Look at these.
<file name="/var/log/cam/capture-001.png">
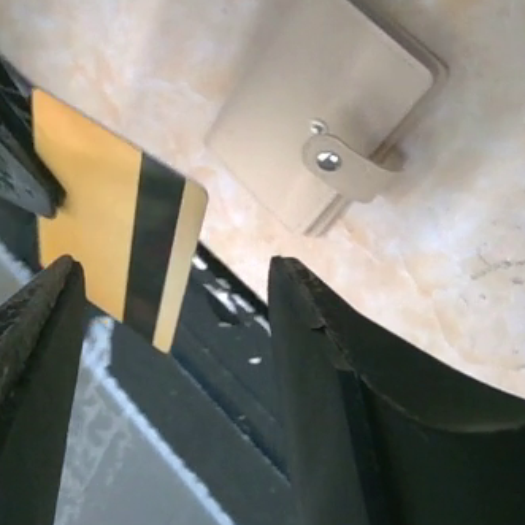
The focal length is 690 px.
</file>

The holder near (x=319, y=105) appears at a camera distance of 31 cm.
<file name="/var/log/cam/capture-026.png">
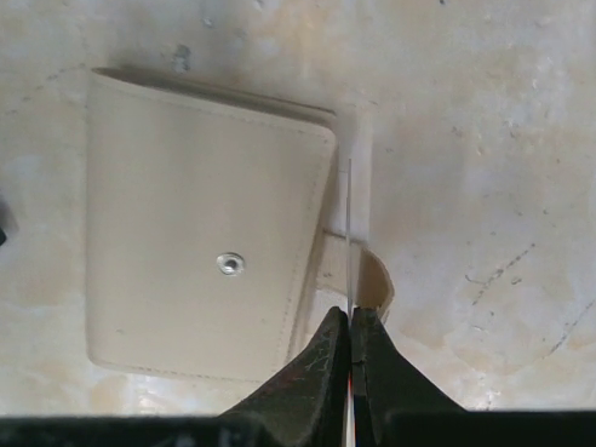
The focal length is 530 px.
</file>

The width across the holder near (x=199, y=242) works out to 7 cm.
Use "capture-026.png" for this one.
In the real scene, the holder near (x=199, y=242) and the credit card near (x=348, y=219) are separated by 5 cm, point to point.
